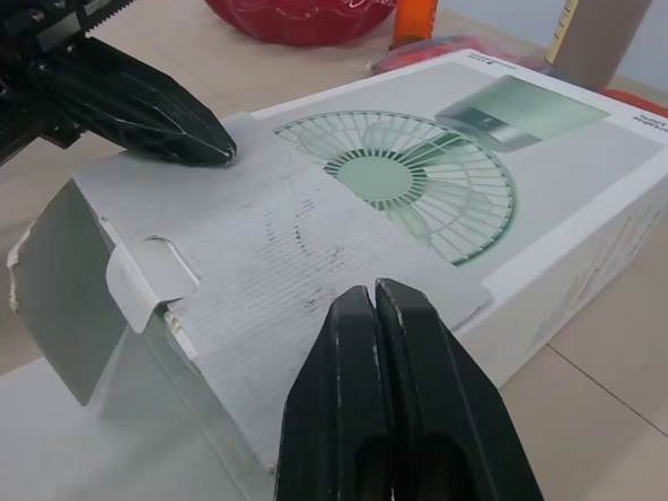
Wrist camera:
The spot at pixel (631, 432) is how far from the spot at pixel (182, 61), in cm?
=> approximately 50.0cm
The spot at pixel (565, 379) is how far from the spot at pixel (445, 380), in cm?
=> approximately 18.3cm
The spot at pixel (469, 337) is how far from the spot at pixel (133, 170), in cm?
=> approximately 13.7cm
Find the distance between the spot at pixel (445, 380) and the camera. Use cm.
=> approximately 6.4cm
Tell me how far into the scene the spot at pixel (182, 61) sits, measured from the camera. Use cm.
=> approximately 47.8cm
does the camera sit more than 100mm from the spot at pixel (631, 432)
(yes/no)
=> yes
